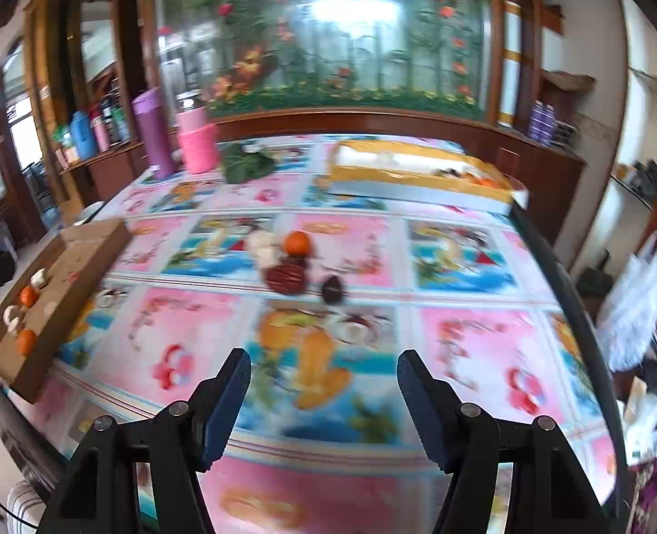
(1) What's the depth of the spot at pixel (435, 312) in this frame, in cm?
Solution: Approx. 23.8 centimeters
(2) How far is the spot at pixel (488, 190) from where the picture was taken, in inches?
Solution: Approx. 13.9 inches
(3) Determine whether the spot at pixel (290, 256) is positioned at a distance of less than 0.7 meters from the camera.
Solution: Yes
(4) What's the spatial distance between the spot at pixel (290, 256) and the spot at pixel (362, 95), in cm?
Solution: Approx. 126.1 centimeters
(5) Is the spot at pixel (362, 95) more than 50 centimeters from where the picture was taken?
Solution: Yes
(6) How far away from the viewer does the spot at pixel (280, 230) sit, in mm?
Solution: Approx. 343 millimeters
